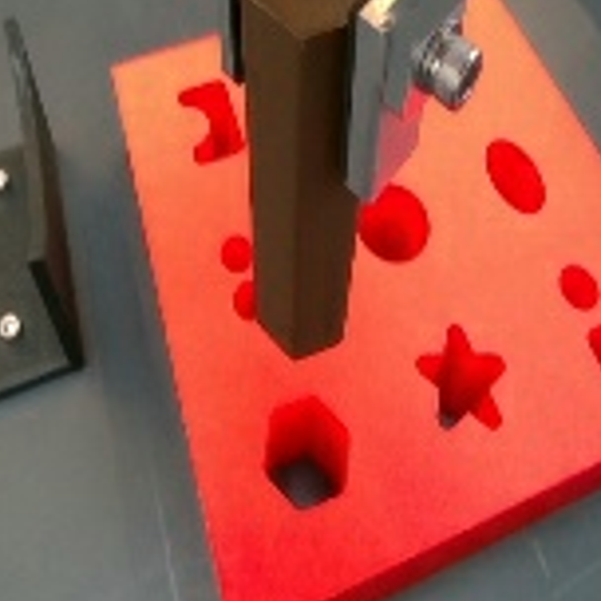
Query: How far away from the viewer does point x=77, y=353 sit? Reply in plain English.
Result: About 30.2 centimetres.
Query: How far away from the viewer does point x=417, y=49 sit? Reply in plain English.
Result: About 11.1 centimetres.
Query: How far away from the viewer does point x=500, y=144 sit? Reply in plain English.
Result: About 32.2 centimetres.
Query: How far away from the viewer does point x=527, y=369 sit? Reply in plain English.
Result: About 26.8 centimetres.
Query: How far away from the viewer does point x=480, y=5 sit? Reply in plain English.
Result: About 36.1 centimetres.
Query: How far away from the viewer does point x=425, y=468 sit? Reply in plain English.
Result: About 24.9 centimetres.
